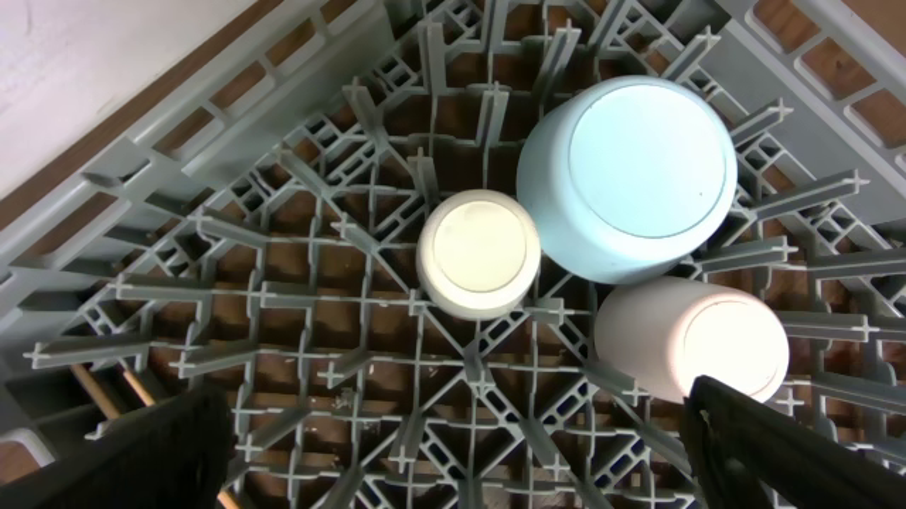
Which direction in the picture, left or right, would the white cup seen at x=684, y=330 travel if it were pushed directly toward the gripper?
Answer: Left
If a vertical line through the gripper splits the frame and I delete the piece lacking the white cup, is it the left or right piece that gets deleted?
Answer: Left
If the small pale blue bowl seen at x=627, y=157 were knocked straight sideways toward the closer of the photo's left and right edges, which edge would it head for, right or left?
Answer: Right
